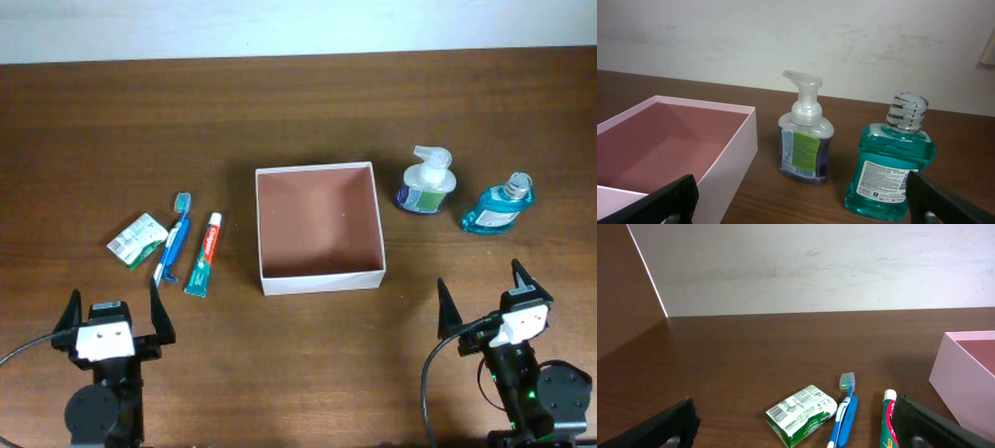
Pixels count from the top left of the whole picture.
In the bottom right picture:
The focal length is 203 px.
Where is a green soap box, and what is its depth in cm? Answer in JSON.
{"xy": [801, 414], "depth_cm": 25.8}
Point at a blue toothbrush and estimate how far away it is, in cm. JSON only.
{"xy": [844, 410], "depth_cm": 27.8}
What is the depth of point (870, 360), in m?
0.40
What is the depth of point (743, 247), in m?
0.56
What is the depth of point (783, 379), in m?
0.37
